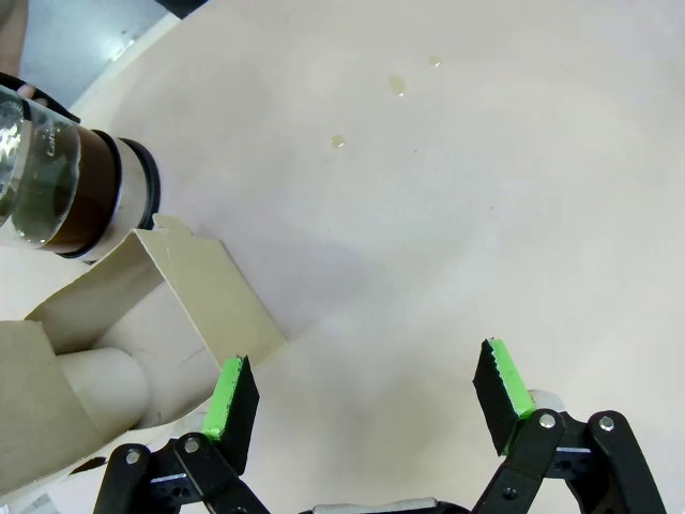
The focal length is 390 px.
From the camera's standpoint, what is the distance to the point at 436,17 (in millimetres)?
241

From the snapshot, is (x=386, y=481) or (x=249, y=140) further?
(x=249, y=140)

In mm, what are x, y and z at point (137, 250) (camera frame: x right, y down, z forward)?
(-104, -6, 180)

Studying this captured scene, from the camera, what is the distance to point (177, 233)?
195 mm

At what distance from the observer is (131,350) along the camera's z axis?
10.22 inches

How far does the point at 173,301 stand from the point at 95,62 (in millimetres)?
1695

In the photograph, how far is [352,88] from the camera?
0.809 ft

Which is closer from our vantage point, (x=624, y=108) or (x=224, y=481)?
(x=224, y=481)

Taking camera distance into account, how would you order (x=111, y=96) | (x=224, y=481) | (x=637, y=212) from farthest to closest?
(x=111, y=96) → (x=637, y=212) → (x=224, y=481)

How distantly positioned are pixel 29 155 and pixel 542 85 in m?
0.32

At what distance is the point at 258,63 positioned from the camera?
0.845 ft

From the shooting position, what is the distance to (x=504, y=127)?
0.757 ft

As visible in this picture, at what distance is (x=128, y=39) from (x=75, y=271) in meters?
1.55

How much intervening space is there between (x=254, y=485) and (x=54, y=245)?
210 millimetres

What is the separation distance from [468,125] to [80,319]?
0.930ft

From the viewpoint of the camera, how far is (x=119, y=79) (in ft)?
0.91

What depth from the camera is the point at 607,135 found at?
0.720 ft

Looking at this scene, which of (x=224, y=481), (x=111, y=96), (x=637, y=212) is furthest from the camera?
(x=111, y=96)

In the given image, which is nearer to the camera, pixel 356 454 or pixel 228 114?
pixel 356 454

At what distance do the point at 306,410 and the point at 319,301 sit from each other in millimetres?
72

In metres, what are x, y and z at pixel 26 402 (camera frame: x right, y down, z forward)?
(-0.153, 0.067, 0.134)

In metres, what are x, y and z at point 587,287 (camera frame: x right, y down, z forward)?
(0.159, 0.016, 0.218)

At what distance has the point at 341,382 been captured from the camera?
0.24 metres
